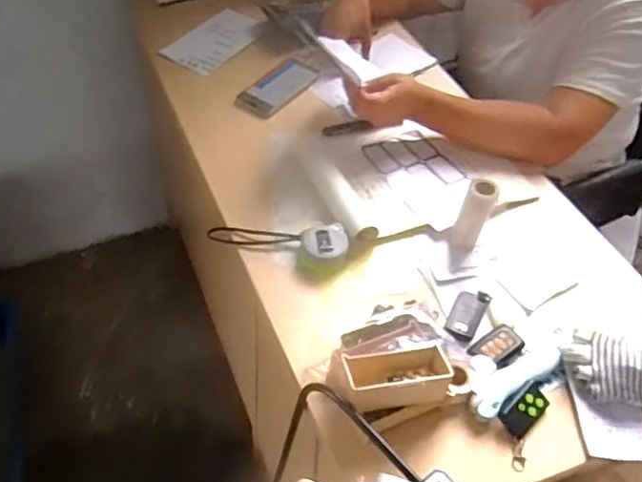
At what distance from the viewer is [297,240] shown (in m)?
0.82

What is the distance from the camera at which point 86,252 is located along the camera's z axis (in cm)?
163.3

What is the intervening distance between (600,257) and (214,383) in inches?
36.23

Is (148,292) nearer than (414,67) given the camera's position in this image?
No

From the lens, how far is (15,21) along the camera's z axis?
1141mm

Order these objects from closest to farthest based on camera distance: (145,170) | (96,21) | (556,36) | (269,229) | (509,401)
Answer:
(509,401)
(269,229)
(556,36)
(96,21)
(145,170)

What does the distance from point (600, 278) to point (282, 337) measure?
0.43 meters

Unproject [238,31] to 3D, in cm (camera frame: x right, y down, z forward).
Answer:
(-16.1, -40.3, 114.3)

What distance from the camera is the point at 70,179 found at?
148.5 centimetres

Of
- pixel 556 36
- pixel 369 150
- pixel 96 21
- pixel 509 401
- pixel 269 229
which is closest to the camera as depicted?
pixel 509 401

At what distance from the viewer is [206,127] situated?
3.094 ft

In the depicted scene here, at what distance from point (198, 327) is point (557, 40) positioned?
3.330 ft

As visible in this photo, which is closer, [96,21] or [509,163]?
[509,163]

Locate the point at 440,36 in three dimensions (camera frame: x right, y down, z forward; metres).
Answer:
(0.326, -0.569, 1.735)

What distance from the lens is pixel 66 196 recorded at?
1521 millimetres

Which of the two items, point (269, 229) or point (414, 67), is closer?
point (269, 229)

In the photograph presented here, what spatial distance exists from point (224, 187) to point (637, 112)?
859 mm

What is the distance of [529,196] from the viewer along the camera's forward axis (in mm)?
909

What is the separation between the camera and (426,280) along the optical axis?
793 millimetres

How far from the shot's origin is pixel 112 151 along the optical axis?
1.44 metres

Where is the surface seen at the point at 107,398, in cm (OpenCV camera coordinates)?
(-53.3, 39.3, 137.5)

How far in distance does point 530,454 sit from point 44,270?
128.6cm

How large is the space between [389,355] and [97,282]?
112.3 cm
